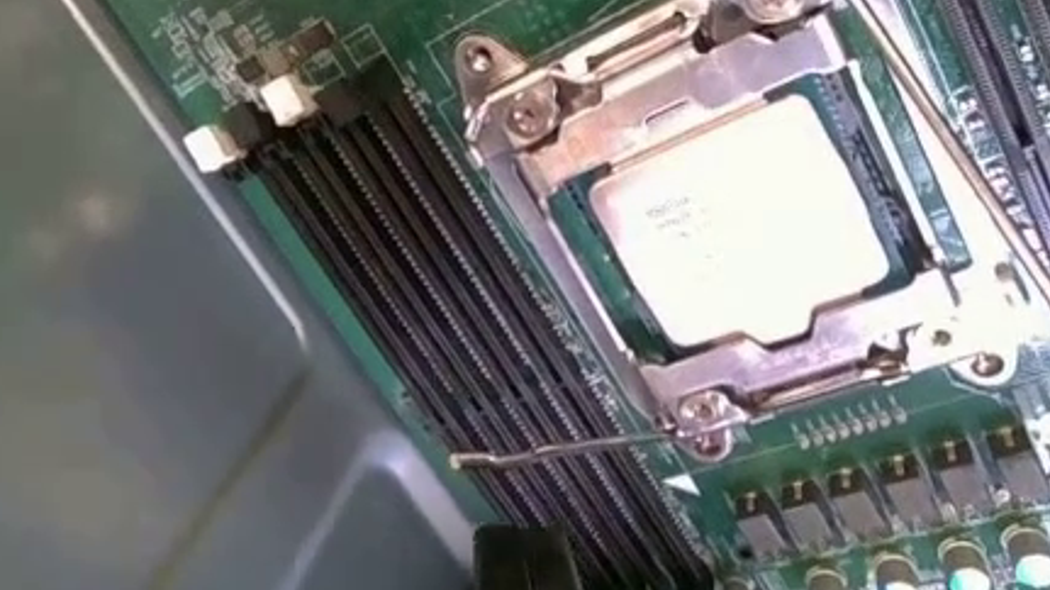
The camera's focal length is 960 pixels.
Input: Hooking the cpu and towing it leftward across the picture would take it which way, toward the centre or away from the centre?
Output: toward the centre
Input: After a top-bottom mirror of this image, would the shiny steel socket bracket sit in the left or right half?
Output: right
